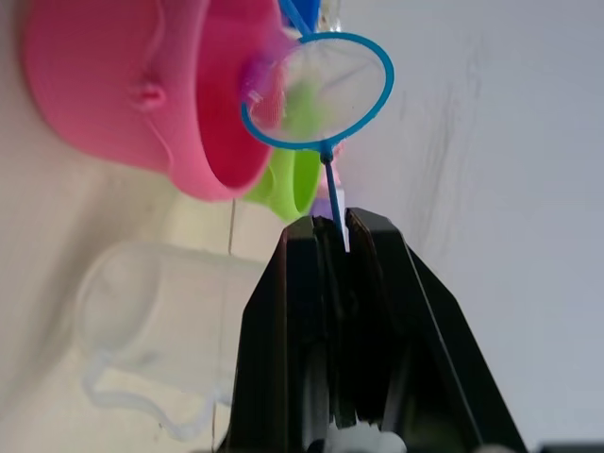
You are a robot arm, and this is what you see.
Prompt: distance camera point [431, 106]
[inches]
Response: 30.8 in.

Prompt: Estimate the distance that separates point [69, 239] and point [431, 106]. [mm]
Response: 757 mm.

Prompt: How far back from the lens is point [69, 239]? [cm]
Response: 19.7 cm.

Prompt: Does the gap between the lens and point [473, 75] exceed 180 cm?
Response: No.

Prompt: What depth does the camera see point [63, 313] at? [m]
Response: 0.201 m.

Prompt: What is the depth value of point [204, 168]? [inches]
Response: 5.9 in.

